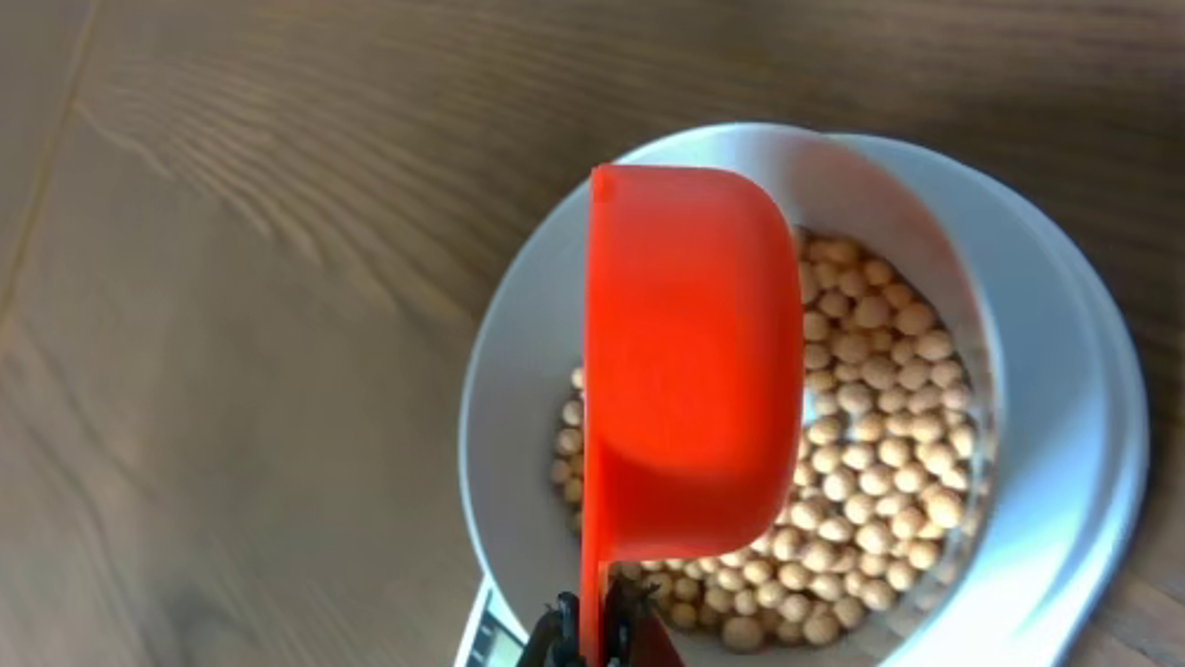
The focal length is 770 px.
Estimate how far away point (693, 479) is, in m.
0.100
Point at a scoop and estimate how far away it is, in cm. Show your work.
Pixel: (691, 284)
Edges: (588, 419), (797, 422)
Apparent size = sqrt((797 - 588)^2 + (422 - 419)^2) = 209 px
True size ≈ 2.8 cm
Depth = focal length * true size / apparent size = 770 * 2.8 / 209 = 10.3 cm
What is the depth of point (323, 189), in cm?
40.5
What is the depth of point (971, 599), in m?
0.158
